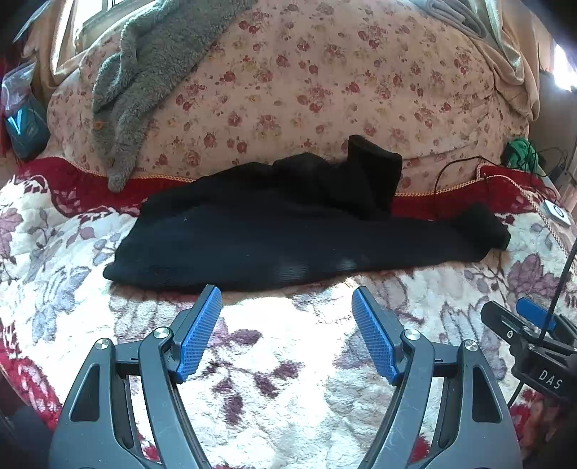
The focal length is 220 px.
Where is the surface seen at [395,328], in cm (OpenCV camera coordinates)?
(4.5, 3.8, 7.7)

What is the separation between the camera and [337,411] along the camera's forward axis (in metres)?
0.131

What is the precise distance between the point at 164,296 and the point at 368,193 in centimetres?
30.7

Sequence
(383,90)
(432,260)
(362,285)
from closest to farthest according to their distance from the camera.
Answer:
1. (362,285)
2. (432,260)
3. (383,90)

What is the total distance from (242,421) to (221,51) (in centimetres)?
59.0

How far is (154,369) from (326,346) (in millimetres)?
155

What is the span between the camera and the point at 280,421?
0.127m

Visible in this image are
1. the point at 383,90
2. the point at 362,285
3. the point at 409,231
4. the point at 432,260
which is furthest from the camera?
the point at 383,90

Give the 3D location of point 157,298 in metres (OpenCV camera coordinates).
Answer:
(-0.135, 0.066, 0.199)

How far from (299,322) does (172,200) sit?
260 mm

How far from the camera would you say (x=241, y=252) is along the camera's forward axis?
234mm

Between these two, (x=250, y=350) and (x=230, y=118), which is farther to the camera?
(x=230, y=118)

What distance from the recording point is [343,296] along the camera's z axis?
21.1 cm

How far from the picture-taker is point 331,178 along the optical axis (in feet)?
1.098

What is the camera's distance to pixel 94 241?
259mm

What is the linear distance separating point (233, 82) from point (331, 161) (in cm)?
26.2

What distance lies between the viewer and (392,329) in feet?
0.250

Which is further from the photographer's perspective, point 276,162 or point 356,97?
point 356,97

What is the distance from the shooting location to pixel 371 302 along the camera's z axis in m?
0.097

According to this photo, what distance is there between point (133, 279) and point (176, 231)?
0.079 metres

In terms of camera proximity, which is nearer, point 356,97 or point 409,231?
point 409,231

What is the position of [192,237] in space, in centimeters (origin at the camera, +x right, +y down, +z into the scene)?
(-10.7, 0.2, 24.0)

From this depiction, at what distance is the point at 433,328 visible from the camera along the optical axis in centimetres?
18.2
